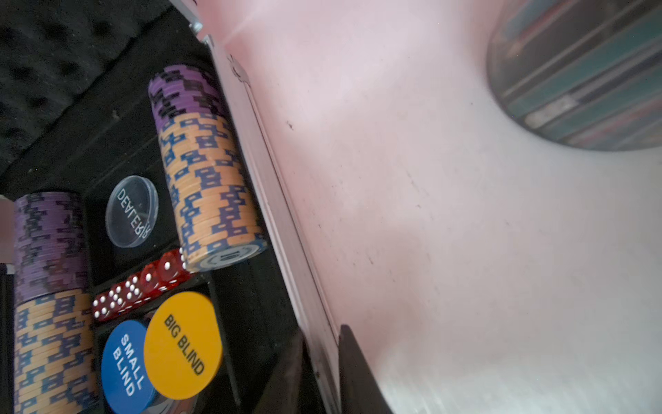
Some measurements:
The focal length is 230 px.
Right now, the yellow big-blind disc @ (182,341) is 0.079 m from the gripper tips.
